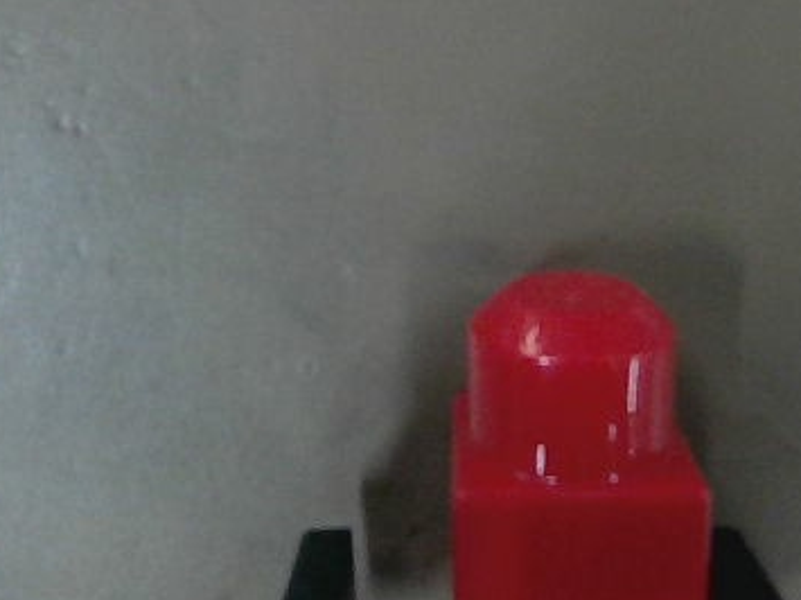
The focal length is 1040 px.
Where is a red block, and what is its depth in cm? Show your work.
Location: (581, 492)
Edges: (454, 512), (709, 512)
Size in the image = 709 - 454 = 255 px
True size ≈ 3.0 cm
Distance from the camera = focal length · true size / size in the image = 1040 · 3.0 / 255 = 12.2 cm
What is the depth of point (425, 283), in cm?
15.0
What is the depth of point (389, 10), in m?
0.142
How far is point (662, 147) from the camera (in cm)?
14.5
